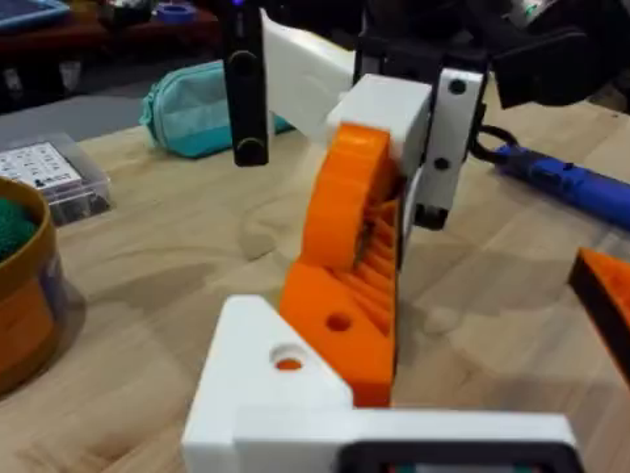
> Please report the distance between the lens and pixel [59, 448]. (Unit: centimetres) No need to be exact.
29 centimetres
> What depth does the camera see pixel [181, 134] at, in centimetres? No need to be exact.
57 centimetres
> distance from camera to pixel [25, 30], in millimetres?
1255 millimetres
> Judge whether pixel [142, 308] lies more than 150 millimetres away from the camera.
Yep
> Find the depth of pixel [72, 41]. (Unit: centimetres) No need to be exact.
129 centimetres
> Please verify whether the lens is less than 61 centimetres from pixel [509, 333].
Yep
